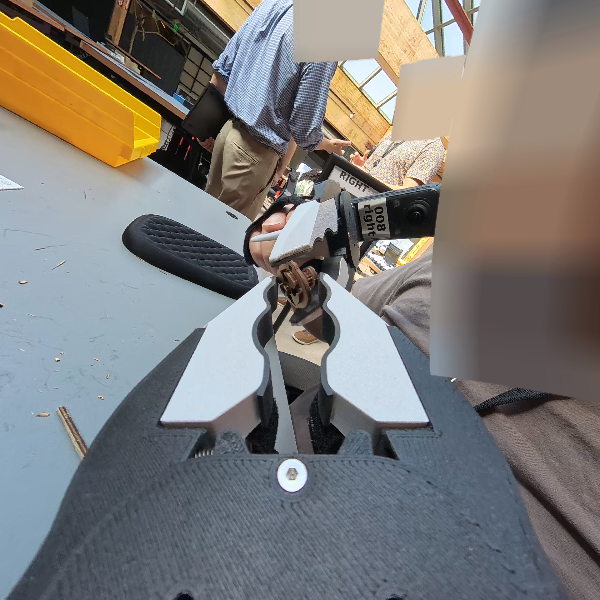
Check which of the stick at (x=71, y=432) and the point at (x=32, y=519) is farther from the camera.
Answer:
stick at (x=71, y=432)
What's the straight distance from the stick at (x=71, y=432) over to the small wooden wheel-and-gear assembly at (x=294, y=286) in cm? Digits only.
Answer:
14.1
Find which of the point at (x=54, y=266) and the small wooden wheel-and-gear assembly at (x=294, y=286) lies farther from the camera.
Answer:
point at (x=54, y=266)
